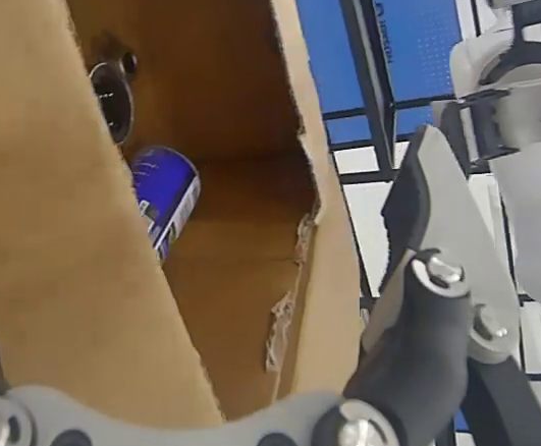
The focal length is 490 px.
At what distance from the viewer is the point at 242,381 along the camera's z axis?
10.50 inches

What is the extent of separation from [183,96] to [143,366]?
311 mm

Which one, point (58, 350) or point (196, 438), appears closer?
point (196, 438)

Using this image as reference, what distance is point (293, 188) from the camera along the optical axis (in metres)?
0.413

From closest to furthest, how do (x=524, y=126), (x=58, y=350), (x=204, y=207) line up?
(x=58, y=350) → (x=524, y=126) → (x=204, y=207)

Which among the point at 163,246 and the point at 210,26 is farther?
the point at 210,26

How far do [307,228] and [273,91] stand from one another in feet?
0.394

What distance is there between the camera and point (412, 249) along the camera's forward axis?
0.096 meters

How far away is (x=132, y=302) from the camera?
139mm

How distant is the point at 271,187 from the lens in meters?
0.422

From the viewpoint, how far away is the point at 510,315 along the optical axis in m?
0.097

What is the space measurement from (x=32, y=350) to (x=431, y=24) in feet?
10.422

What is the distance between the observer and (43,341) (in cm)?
14.2

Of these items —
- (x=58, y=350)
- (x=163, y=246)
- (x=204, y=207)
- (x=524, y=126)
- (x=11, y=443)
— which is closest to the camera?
(x=11, y=443)

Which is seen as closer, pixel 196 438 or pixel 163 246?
pixel 196 438

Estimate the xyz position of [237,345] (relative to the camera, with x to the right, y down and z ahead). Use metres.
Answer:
(-0.019, 0.066, 0.288)

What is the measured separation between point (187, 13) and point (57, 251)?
0.997 feet

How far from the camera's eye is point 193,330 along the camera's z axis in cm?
30.3

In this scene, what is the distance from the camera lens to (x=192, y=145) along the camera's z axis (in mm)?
446

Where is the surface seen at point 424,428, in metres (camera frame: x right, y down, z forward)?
(0.019, 0.026, 0.073)

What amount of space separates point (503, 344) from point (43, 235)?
105mm

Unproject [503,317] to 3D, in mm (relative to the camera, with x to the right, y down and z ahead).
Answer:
(40, 16, 97)
